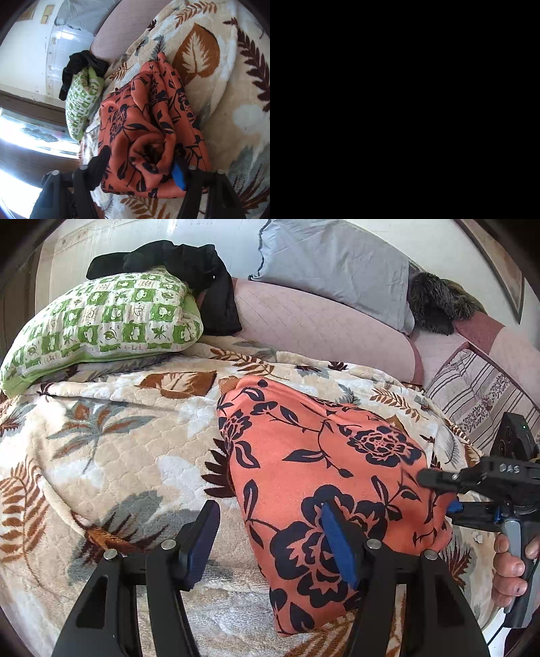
Depth check: which is nearer the camera, the point at (348, 483) or the leaf-print blanket @ (112, 462)?
the point at (348, 483)

distance camera the pink bolster @ (321, 327)
[millimetres]
459mm

What's the z-distance of the point at (375, 433) from the camera (millimetres)?
193mm

the depth at the point at (189, 371) (millimetres)?
343mm

how far away is the point at (296, 494) from the camera in this shot
[millimetres]
133mm

Find the depth of the point at (403, 332). [millimetres]
594mm

Could you work out the distance between the point at (348, 483) and the pink bolster @ (321, 327) (millimetres)?
476mm

How far is the point at (343, 363) from me, looking through this camera (millimetres)?
511mm

